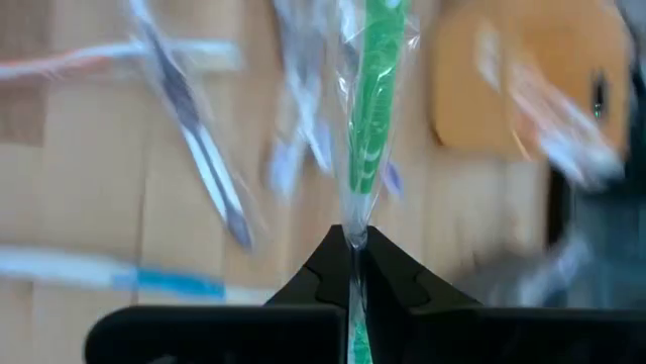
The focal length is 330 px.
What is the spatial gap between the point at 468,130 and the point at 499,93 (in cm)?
3.9

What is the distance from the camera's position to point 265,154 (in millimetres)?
209

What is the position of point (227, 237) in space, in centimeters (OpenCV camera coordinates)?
(-5.8, 3.3, 19.9)

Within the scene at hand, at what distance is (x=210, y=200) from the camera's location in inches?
7.60

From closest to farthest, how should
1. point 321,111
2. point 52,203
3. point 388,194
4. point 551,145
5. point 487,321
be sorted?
point 487,321 → point 52,203 → point 321,111 → point 388,194 → point 551,145

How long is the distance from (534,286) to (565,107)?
172 millimetres

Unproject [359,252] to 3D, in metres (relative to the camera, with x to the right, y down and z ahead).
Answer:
(0.010, 0.019, 0.088)

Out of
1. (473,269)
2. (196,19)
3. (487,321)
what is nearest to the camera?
(487,321)

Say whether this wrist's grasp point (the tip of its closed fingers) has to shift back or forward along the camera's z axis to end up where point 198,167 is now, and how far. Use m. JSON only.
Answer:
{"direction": "forward", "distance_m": 0.077}

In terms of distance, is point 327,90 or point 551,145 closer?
point 327,90

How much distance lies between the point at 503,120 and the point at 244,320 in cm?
23.9

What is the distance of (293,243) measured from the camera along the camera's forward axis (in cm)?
22.3

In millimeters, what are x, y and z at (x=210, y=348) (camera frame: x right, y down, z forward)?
(-13, 18, 37)

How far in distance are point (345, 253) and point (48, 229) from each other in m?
0.154

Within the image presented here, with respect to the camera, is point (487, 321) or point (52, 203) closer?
point (487, 321)

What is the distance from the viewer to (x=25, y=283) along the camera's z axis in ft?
0.494

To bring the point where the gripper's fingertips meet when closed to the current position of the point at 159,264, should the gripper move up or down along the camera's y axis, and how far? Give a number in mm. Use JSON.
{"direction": "down", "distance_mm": 26}

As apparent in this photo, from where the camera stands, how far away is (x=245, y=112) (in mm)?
203

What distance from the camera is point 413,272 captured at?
0.072m

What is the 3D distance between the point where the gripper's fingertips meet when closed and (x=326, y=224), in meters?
0.128

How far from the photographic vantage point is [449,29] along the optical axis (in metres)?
0.267

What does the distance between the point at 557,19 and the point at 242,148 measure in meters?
0.323

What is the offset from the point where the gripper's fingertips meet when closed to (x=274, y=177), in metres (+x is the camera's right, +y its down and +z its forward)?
(-0.042, -0.022, 0.099)

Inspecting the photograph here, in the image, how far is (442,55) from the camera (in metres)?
0.274

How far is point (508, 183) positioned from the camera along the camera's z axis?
359 mm

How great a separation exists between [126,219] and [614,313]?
191 millimetres

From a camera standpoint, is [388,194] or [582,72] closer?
[388,194]
